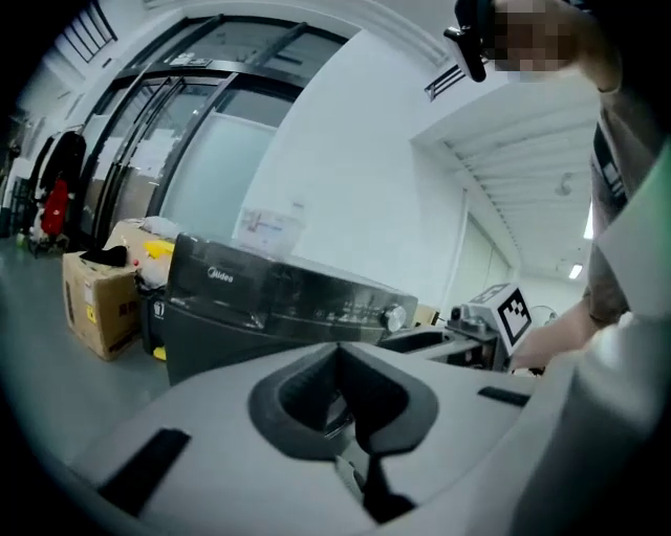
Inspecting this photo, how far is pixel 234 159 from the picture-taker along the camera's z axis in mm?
1190

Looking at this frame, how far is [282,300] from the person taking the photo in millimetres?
271

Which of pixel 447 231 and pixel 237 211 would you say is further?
pixel 447 231

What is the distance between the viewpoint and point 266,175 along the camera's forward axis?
101.2 cm

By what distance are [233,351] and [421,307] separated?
187.2cm

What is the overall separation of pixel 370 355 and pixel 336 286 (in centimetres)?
22.1

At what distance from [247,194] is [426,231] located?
1711mm

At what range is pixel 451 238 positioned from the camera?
173.1cm

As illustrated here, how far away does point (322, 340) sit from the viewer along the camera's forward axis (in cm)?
30.3

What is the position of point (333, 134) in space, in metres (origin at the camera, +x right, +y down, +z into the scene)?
(-0.013, -1.132, 1.125)

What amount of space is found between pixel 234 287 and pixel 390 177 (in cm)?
156.4

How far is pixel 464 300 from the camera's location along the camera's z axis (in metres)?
2.24

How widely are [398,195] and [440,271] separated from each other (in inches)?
42.04

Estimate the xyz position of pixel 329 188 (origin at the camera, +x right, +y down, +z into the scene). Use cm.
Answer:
(-4.5, -61.4, 117.8)

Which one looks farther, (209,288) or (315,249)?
(315,249)

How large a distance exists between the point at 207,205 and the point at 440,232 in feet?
8.12

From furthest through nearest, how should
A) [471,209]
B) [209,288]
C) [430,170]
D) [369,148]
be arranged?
[471,209], [430,170], [369,148], [209,288]

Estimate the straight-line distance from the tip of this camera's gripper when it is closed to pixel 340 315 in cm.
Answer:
20.8

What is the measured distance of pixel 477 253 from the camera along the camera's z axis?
2249mm

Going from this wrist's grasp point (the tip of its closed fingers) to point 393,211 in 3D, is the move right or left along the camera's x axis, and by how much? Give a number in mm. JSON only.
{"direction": "right", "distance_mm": 537}

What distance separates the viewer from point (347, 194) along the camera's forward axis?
122.8 cm

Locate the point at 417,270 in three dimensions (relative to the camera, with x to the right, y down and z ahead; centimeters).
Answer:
(88.0, 4.8, 158.0)

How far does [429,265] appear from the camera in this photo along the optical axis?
1.64 meters

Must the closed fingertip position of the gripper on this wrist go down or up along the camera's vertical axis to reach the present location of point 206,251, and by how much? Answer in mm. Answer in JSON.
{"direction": "up", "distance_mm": 78}

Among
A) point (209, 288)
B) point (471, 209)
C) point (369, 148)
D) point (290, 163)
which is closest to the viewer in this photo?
point (209, 288)

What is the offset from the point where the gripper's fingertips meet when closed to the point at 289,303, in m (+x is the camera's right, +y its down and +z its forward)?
(-0.090, 0.013, 0.165)

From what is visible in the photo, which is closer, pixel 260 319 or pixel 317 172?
pixel 260 319
